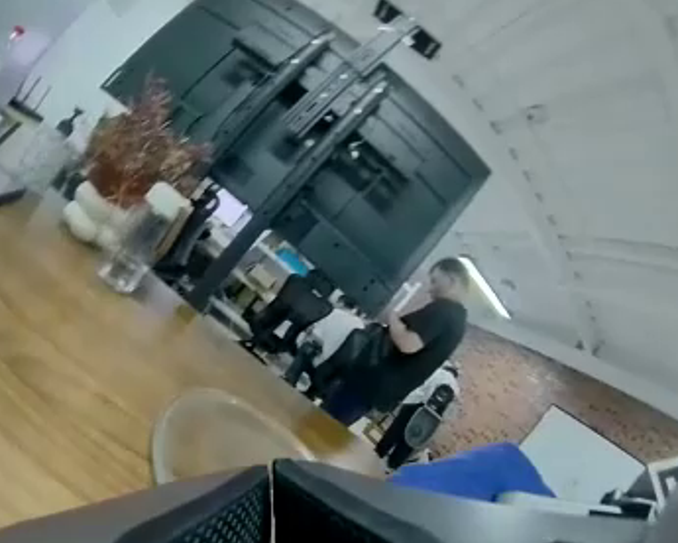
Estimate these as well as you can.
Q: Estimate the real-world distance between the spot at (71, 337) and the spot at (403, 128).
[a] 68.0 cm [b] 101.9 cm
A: b
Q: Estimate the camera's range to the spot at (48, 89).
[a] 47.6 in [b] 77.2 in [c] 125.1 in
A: a
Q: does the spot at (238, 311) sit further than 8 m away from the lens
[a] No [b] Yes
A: a
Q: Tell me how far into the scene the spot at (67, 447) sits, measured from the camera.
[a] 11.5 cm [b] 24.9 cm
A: a
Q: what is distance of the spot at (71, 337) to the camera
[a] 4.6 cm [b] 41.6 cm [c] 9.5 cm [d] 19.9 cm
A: d
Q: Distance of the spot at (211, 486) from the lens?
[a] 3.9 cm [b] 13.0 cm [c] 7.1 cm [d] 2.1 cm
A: c
